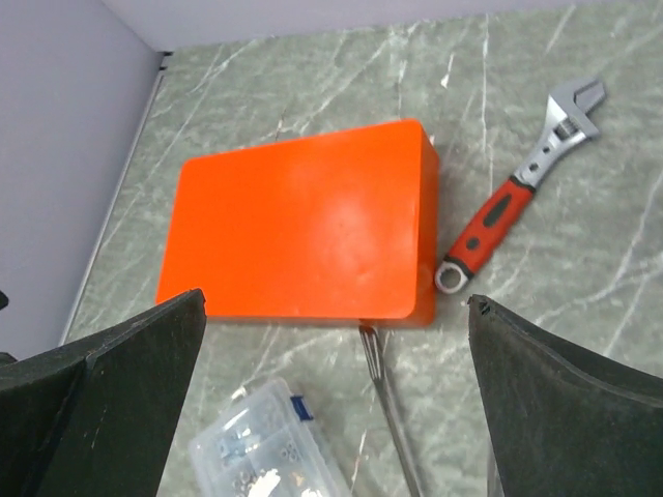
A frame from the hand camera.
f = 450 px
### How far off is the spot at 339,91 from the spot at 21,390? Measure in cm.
It comes to 56.6 centimetres.

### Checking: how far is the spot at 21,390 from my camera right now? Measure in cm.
That's 7.1 centimetres.

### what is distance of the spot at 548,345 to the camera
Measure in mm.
That's 96 millimetres.

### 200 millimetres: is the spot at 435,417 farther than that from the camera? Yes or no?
yes

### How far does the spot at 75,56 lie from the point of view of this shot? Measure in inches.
28.1 inches or so.

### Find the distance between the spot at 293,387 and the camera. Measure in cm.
49.7 centimetres.

